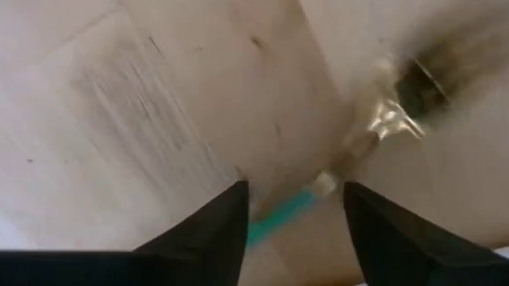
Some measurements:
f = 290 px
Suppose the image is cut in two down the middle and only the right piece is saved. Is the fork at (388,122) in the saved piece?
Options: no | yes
yes
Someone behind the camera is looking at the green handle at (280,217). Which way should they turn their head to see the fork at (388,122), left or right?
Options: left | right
right
